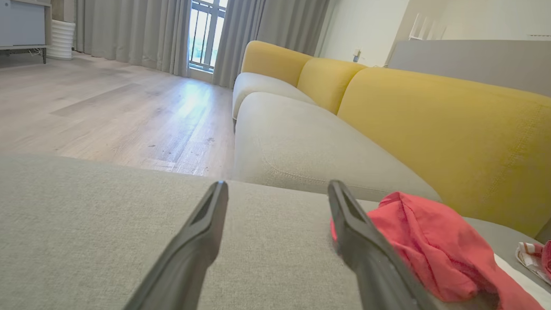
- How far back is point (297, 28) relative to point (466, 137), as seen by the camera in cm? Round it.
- 266 centimetres
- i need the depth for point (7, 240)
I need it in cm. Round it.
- 20 centimetres
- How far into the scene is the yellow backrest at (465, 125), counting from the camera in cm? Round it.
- 76 centimetres
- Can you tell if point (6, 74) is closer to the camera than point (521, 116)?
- no
